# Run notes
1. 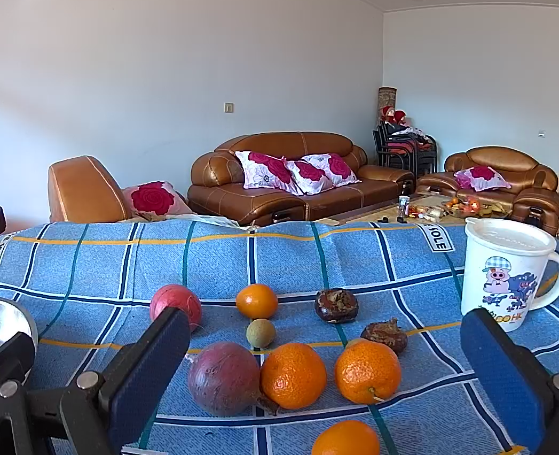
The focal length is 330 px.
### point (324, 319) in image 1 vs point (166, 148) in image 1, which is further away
point (166, 148) in image 1

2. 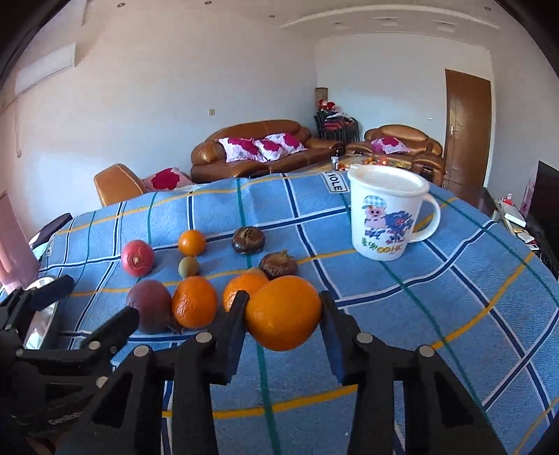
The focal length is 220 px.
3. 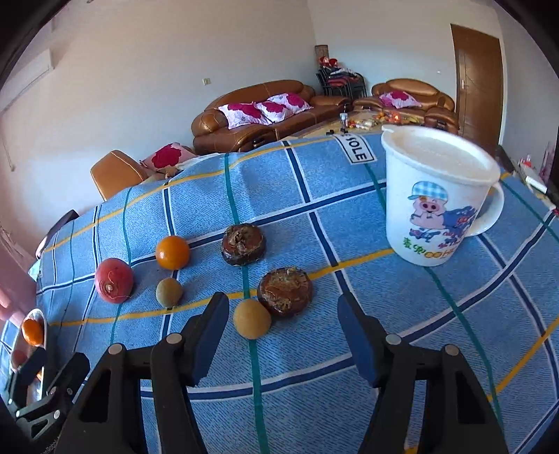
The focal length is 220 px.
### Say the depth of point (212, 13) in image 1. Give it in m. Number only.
2.44

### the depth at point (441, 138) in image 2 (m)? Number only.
2.59

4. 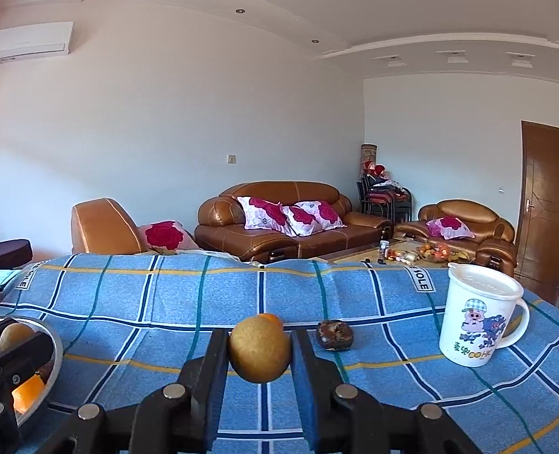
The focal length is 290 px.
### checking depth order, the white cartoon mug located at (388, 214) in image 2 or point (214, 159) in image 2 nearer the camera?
white cartoon mug located at (388, 214) in image 2

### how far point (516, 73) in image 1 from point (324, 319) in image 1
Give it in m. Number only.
4.23

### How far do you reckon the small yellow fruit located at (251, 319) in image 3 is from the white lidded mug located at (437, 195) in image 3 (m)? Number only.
0.14

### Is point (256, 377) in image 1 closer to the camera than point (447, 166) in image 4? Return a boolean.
True

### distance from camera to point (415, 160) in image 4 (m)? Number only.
3.87

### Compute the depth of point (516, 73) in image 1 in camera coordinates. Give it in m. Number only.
2.86

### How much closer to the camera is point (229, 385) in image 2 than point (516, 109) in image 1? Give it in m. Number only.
2.83

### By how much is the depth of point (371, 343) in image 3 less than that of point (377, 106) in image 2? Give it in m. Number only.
2.99

